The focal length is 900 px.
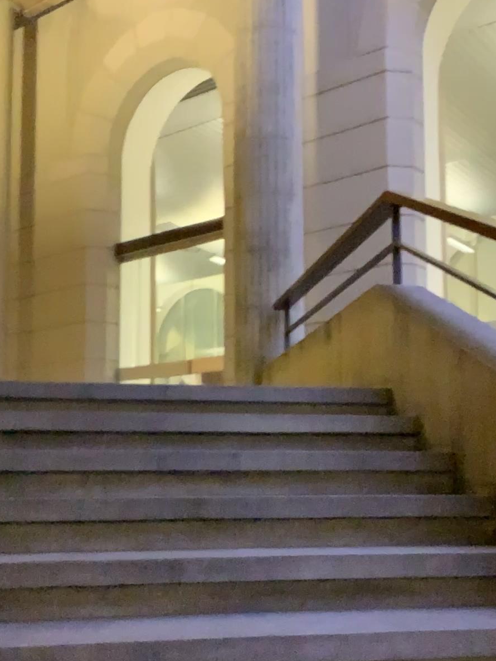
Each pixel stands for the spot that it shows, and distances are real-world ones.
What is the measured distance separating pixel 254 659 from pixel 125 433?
1.31 m

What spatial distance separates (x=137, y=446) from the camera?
10.2 feet

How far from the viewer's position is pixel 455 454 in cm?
317

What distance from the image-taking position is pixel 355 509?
2.81 meters

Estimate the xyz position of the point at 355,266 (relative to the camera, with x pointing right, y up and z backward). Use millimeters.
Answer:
(550, 327, -4625)

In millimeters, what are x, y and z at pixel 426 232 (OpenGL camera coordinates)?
(798, 434, -4043)

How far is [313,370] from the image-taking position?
15.6 ft

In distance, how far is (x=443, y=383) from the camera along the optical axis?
333cm

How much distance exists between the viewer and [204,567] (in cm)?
244

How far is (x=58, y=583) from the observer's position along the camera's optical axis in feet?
7.54

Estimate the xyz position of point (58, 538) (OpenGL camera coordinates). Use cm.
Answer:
(-54, -59, -252)

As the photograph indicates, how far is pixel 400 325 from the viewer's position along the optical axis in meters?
3.73

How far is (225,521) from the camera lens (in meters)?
2.71
